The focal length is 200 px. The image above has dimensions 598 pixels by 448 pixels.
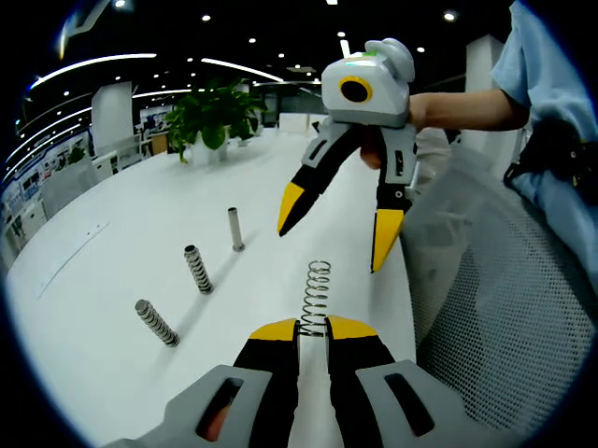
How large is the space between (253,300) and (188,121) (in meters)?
0.598

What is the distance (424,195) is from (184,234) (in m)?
0.405

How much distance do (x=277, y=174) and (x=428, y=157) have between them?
27.12 inches

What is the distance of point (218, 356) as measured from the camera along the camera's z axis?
13.4 cm

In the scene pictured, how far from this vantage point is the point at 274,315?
7.02 inches

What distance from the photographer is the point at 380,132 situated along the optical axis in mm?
162

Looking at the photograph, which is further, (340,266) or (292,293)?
(340,266)

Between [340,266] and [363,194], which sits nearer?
[340,266]

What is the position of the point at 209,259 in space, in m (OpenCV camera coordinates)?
(-0.127, 0.043, 0.235)

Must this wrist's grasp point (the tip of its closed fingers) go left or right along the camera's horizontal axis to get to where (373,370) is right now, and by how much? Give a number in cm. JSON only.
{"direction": "right", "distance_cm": 1.9}

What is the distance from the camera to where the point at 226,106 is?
1.585 feet

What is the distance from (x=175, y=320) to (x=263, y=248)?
14.9 centimetres

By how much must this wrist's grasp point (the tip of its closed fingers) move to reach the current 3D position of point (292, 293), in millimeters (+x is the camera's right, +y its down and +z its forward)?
(-19, 13, 88)

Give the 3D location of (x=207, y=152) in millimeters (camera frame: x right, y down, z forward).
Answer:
(-338, -254, 583)

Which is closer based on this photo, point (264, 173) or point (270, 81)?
point (264, 173)

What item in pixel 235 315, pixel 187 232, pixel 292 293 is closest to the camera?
pixel 235 315

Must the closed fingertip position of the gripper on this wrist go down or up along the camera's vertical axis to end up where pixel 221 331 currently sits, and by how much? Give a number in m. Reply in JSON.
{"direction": "down", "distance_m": 0.040}

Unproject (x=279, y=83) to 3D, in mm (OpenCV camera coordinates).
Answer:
(-807, -4264, 4736)

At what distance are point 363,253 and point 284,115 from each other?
1391mm

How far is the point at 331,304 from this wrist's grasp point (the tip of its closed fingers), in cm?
8.5

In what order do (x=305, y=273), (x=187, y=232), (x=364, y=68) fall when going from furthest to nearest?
1. (x=187, y=232)
2. (x=305, y=273)
3. (x=364, y=68)

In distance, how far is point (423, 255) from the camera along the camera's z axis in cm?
25.2

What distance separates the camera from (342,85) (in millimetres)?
131

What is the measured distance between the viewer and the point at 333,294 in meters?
0.206

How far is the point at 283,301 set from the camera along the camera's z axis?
0.637 ft

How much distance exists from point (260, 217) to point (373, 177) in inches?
14.94

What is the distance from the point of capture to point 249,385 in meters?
0.047
